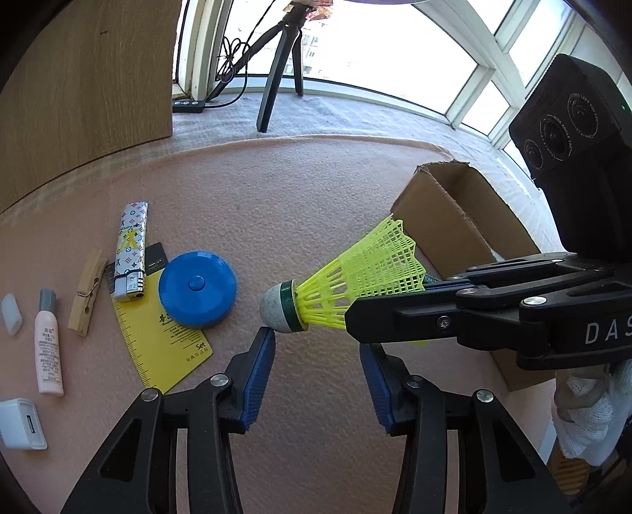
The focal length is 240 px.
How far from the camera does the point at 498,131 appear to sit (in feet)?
3.309

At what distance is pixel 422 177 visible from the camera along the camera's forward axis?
0.640ft

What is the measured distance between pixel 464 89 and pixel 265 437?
1.082m

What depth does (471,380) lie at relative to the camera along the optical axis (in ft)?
0.559

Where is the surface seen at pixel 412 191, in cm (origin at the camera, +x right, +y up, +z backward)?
(9.1, 7.4, -21.1)

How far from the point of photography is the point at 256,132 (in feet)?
0.855

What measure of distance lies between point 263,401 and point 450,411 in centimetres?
10.1

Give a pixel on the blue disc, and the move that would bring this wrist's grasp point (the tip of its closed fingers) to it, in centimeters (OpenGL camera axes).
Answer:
(197,289), offset (-7.0, 2.3, 0.0)

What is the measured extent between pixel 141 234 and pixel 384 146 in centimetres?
35.2

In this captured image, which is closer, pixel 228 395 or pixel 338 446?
pixel 228 395

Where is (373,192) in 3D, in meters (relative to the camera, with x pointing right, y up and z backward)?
(0.063, 0.086, -0.258)

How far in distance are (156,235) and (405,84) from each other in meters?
0.733

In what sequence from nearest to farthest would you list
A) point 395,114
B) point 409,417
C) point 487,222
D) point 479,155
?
point 409,417 < point 487,222 < point 395,114 < point 479,155

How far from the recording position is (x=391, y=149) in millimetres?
343

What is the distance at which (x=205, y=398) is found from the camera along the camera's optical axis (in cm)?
6.4

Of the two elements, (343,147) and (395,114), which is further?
(395,114)

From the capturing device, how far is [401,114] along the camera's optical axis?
53.1 centimetres

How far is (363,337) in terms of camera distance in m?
0.095

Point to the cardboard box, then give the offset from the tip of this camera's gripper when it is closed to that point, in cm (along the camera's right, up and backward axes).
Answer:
(454, 205), offset (11.7, 9.0, -4.9)
